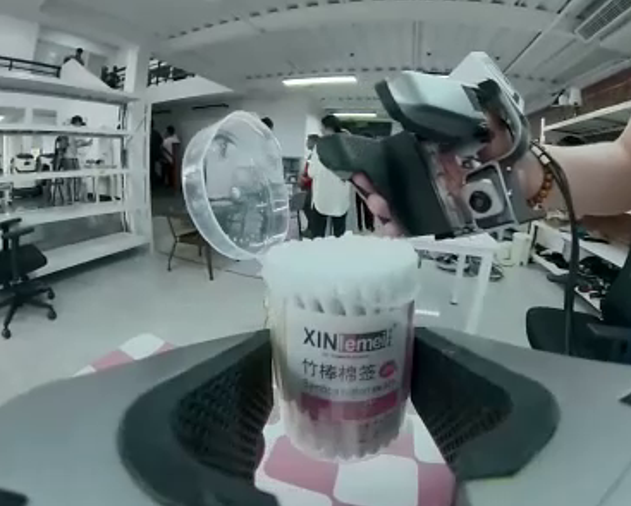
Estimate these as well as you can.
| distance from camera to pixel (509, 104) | 0.14 meters. |
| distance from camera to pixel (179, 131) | 5.61 meters. |
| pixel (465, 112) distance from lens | 0.12 meters. |
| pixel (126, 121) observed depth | 2.70 meters. |
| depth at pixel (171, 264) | 2.77 meters. |
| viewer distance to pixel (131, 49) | 2.41 meters. |
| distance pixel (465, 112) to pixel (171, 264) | 3.16 meters. |
